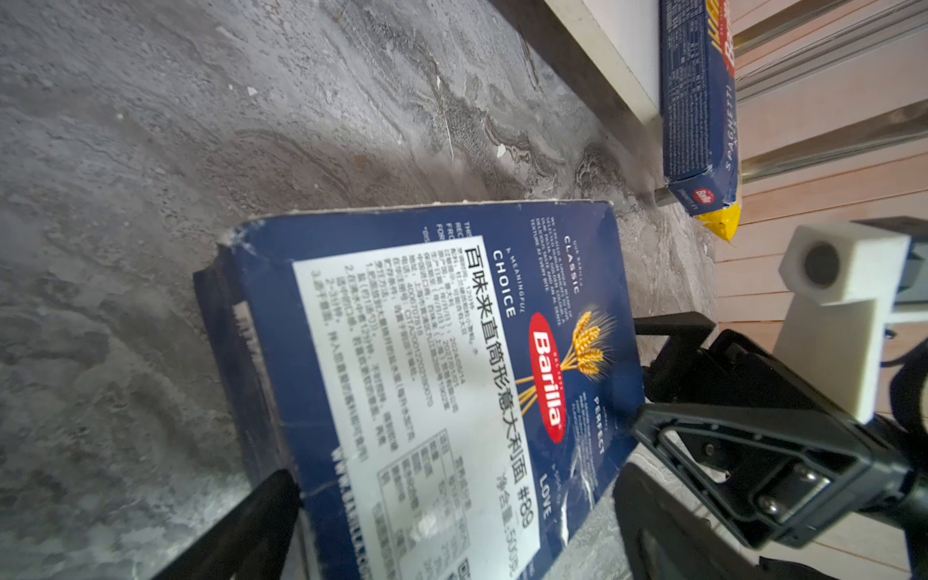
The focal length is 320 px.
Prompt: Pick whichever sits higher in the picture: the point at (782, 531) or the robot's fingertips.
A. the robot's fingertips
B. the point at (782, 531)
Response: A. the robot's fingertips

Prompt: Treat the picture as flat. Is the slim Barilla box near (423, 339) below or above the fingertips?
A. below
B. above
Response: B. above

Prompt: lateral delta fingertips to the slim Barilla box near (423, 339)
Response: 10 millimetres left.

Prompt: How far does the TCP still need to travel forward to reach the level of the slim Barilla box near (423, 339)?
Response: 18 millimetres.

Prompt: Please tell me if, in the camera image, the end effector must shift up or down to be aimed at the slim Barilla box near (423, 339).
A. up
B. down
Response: A. up

